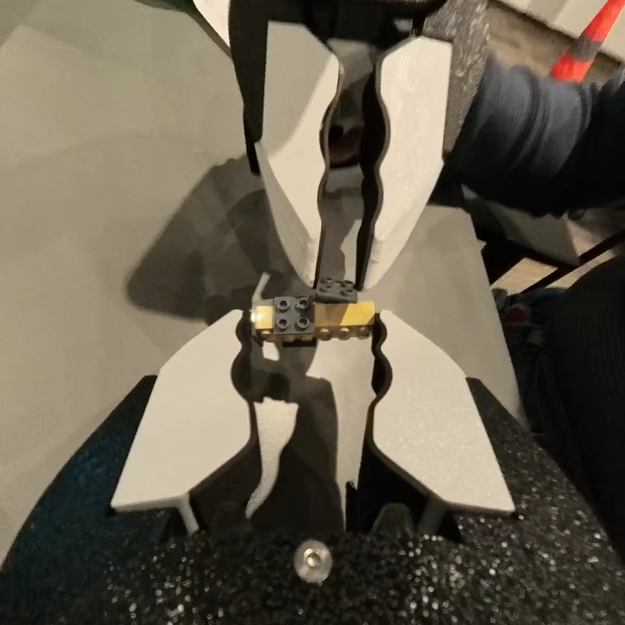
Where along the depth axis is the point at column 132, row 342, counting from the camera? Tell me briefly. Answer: It's about 15.5 cm away.
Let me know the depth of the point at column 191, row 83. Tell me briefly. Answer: 26.5 cm, roughly.
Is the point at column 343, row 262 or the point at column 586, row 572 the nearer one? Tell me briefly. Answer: The point at column 586, row 572 sits closer.
